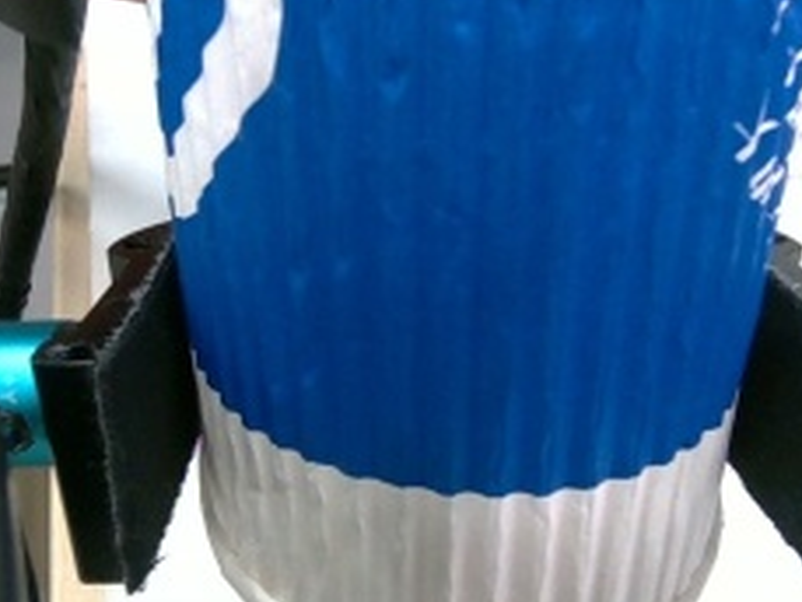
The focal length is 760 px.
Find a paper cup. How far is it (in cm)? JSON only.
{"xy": [481, 75], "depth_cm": 5.8}
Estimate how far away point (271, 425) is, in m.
0.079
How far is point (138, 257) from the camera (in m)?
0.094
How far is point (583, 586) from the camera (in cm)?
7.9
